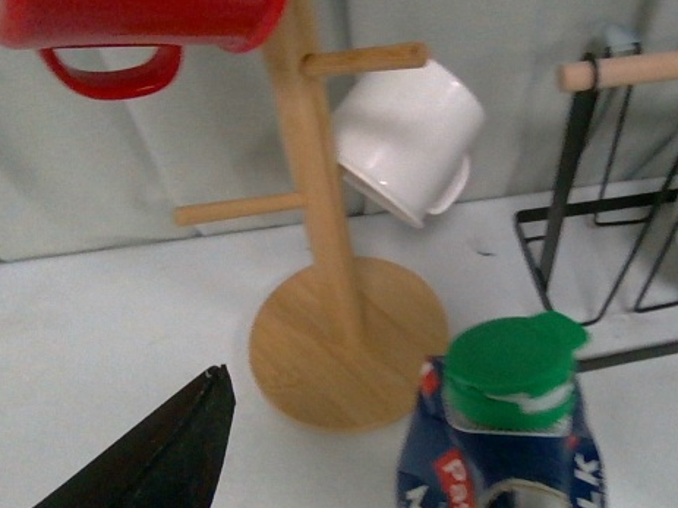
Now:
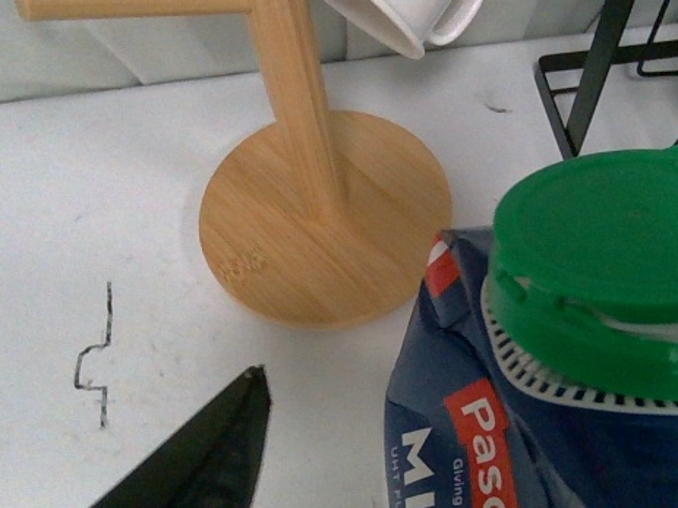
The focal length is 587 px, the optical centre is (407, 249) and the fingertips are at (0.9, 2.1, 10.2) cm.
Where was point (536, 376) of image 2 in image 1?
[467, 423]
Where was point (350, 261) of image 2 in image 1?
[367, 377]
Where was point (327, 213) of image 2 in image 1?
[350, 338]
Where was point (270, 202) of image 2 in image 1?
[305, 331]
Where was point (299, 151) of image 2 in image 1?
[330, 293]
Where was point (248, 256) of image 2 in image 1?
[287, 374]
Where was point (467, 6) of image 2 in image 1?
[455, 186]
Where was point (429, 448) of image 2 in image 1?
[426, 500]
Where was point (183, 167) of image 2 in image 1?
[235, 302]
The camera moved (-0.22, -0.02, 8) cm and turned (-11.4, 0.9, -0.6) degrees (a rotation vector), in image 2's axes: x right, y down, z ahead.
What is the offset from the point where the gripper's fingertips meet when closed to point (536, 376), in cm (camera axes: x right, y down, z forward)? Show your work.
In image 1: (467, 423)
Lens distortion: small
Corrected for the turn = (467, 423) rotated by (11.4, -0.9, 0.6) degrees = (454, 302)
Parallax in x = 454 - 536 = -82 px
Pixels from centre = 454 - 407 = 47 px
Depth = (focal length · move right - pixels from centre · move ahead) / parallax = (587 · (-0.22) - 47 · 8) / (-82) = (-129.14 - 376) / (-82) = -505.14 / (-82) = 6.2 cm
Right of the camera = (x - centre x) · depth / focal length = (536 - 407) · 6.2 / 587 = 1.4 cm
Down from the camera = (y - centre y) · depth / focal length = (376 - 249) · 6.2 / 587 = 1.3 cm
From the fingertips = (right, down, depth) - fingertips = (1.4, 1.3, 6.2) - (0.9, 2.1, 10.2) = (0.5, -0.8, -4.0) cm
Between the fingers? no
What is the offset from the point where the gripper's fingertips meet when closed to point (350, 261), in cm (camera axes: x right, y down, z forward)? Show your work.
In image 1: (367, 377)
Lens distortion: small
Corrected for the turn = (367, 377) rotated by (11.4, -0.9, 0.6) degrees = (358, 258)
Parallax in x = 358 - 350 = 8 px, too small to triangulate
Estimated depth ≈ 27.8 cm
Right of the camera = (x - centre x) · depth / focal length = (350 - 407) · 27.8 / 587 = -2.7 cm
Down from the camera = (y - centre y) · depth / focal length = (261 - 249) · 27.8 / 587 = 0.6 cm
From the fingertips = (right, down, depth) - fingertips = (-2.7, 0.6, 27.8) - (0.9, 2.1, 10.2) = (-3.6, -1.5, 17.6) cm
Between the fingers? no
